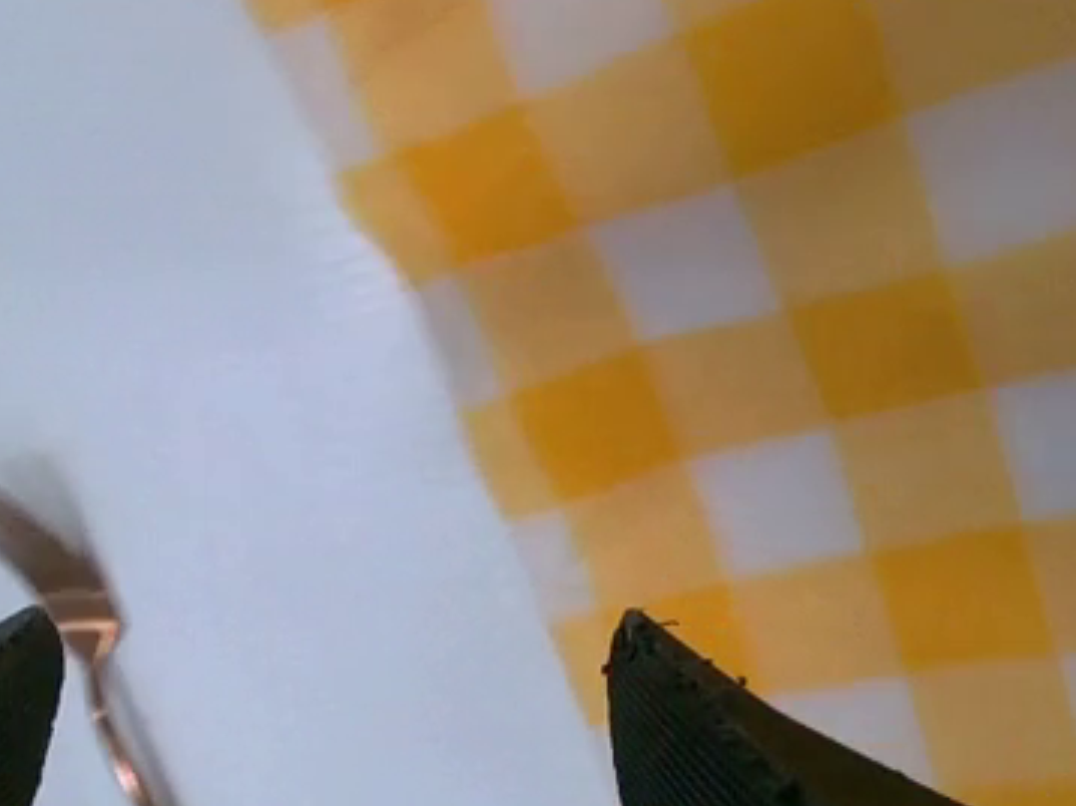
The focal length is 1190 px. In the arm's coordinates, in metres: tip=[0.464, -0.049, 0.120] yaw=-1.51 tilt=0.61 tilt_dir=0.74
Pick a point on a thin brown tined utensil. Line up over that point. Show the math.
Thin brown tined utensil: at (67, 587)
Spot straight below the gripper: (551, 390)
Gap right in the image ≈ -0.131 m
Gap up in the image ≈ -0.077 m
Image right, in the arm's axes = (cos(yaw), sin(yaw)) = (cos(-1.51), sin(-1.51)) = (0.061, -0.998)
Image up, in the arm's axes = (-sin(yaw), cos(yaw)) = (0.998, 0.061)
Move = gap right × image right + gap up × image up = -0.131 × (0.061, -0.998) + (-0.077) × (0.998, 0.061) = (-0.085, 0.126) m
Goal = tip + move = (0.464, -0.049) + (-0.085, 0.126) = (0.379, 0.077) m
Distance to move = √((-0.085)² + 0.126²) = 0.152 m
Lined up to begin with (within 0.02 m)? 0.152 ≥ 0.02, so no
